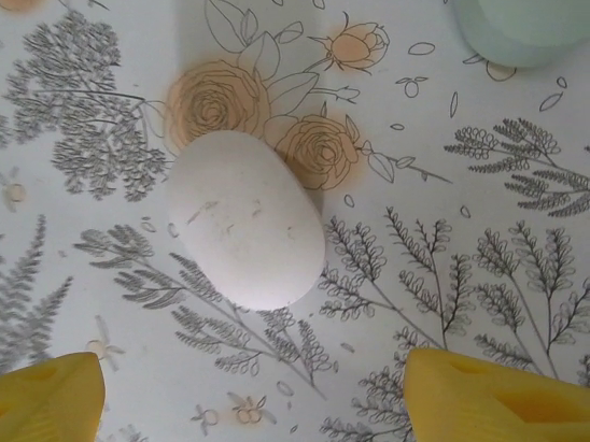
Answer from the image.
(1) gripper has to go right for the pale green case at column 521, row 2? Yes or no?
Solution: Yes
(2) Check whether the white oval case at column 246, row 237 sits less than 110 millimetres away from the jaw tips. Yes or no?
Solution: Yes
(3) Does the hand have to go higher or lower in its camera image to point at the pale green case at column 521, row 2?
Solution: Up, toward the pale green case at column 521, row 2.
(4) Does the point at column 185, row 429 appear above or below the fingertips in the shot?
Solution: The point at column 185, row 429 appears below the fingertips in the shot.
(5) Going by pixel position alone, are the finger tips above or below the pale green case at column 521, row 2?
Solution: In the shot, the finger tips are below the pale green case at column 521, row 2.
